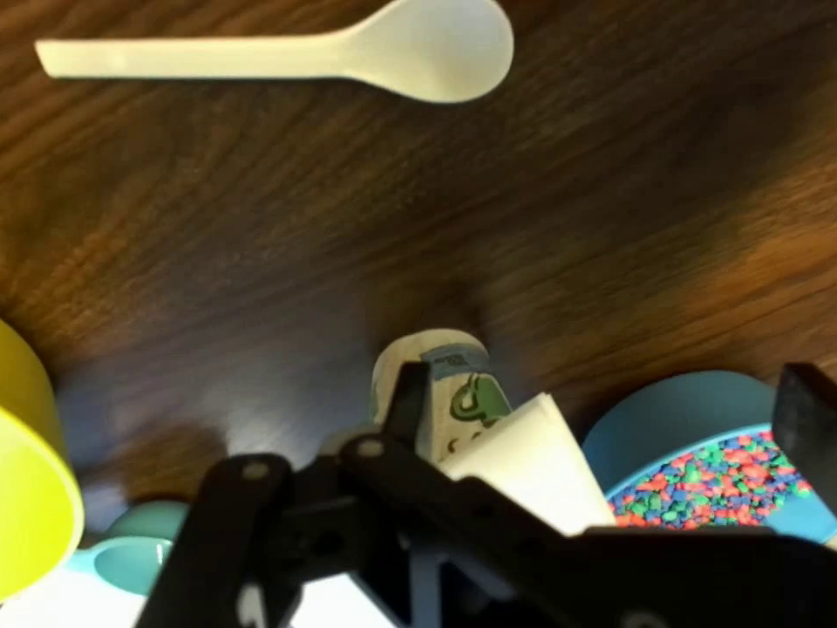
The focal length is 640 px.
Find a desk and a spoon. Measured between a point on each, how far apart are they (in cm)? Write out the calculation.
Desk: at (617, 200), depth ≈ 27.2 cm
Spoon: at (275, 58), depth ≈ 20.7 cm
Offset in the image plane ≈ 12.9 cm
Depth offset = 27.2 - 20.7 = 6.5 cm
Distance = √(offset in the image plane² + depth offset²) = √(12.9² + 6.5²) = 14.4 cm
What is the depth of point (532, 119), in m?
0.241
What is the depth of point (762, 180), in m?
0.279
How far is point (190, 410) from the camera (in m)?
0.311
